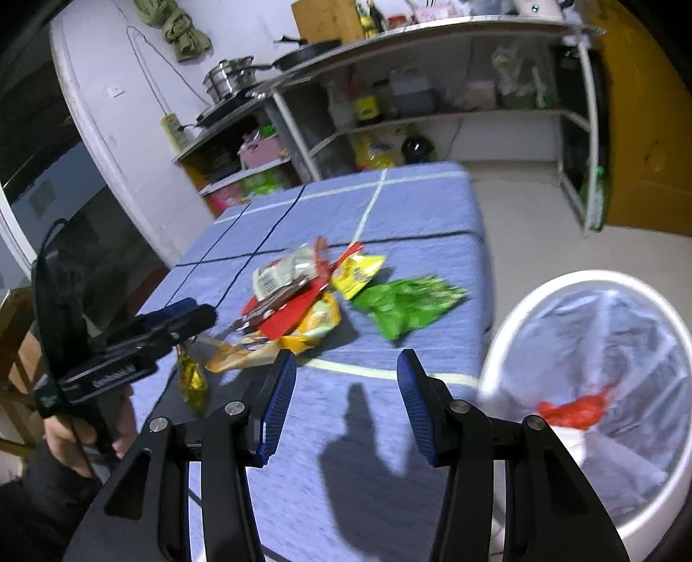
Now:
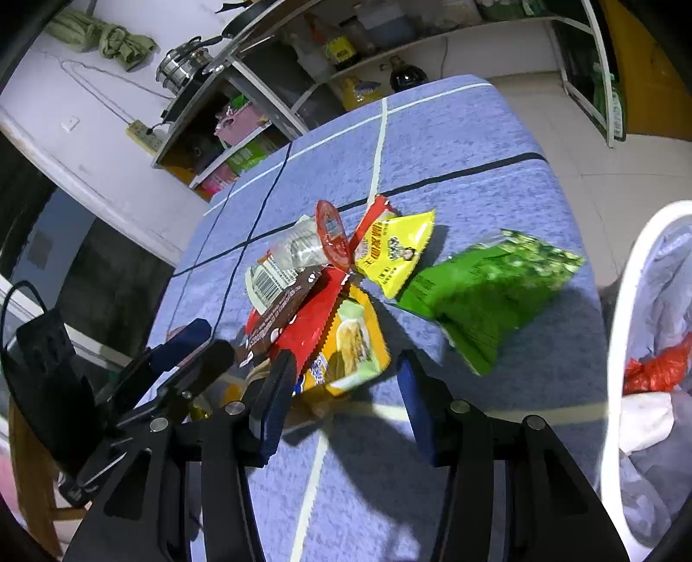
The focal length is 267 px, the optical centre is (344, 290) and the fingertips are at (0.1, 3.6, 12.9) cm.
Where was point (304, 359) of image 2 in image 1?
[283, 330]
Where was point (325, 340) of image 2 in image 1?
[301, 322]
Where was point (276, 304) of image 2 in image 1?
[273, 295]
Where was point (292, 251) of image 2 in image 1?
[292, 264]
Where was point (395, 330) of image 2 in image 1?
[346, 320]
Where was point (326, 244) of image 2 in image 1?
[317, 264]
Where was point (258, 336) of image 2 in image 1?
[254, 314]
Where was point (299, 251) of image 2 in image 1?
[297, 265]
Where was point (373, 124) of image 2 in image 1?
[369, 189]
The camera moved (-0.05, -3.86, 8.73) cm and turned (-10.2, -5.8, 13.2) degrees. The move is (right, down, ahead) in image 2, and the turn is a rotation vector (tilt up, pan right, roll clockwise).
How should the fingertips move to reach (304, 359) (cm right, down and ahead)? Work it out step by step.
Same point in image 1: (283, 330)
Lens distortion: small
With the camera's turn undone = (283, 330) rotated by (10.2, 5.8, -13.2) degrees = (316, 292)
Parallax in y = 292 - 359 = -67 px
Pixels from centre = 292 - 290 = 2 px
Depth = (focal length · move down - pixels from centre · move ahead) / parallax = (267 · (-3.86) - 2 · 8.73) / (-67) = (-1030.62 - 17.46) / (-67) = -1048.08 / (-67) = 15.6 cm
Right of the camera ≈ -2.5 cm
Down from the camera ≈ 4.2 cm
Offset = (right, down, depth) - fingertips = (-2.5, 4.2, 15.6) - (0.1, 3.6, 12.9) = (-2.6, 0.6, 2.7) cm
Would the fingertips close on that exact spot? no
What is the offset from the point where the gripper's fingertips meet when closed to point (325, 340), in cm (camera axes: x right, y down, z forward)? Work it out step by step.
Same point in image 1: (301, 322)
Lens distortion: small
With the camera's turn undone = (301, 322) rotated by (10.2, 5.8, -13.2) degrees = (331, 280)
Parallax in y = 280 - 340 = -60 px
Pixels from centre = 280 - 290 = -10 px
Depth = (focal length · move down - pixels from centre · move ahead) / parallax = (267 · (-3.86) - (-10) · 8.73) / (-60) = (-1030.62 - (-87.3)) / (-60) = -943.32 / (-60) = 15.7 cm
Right of the camera = (x - centre x) · depth / focal length = (325 - 344) · 15.7 / 267 = -1.1 cm
Down from the camera = (y - centre y) · depth / focal length = (340 - 290) · 15.7 / 267 = 2.9 cm
Offset = (right, down, depth) - fingertips = (-1.1, 2.9, 15.7) - (0.1, 3.6, 12.9) = (-1.2, -0.7, 2.8) cm
Would the fingertips close on that exact spot? no
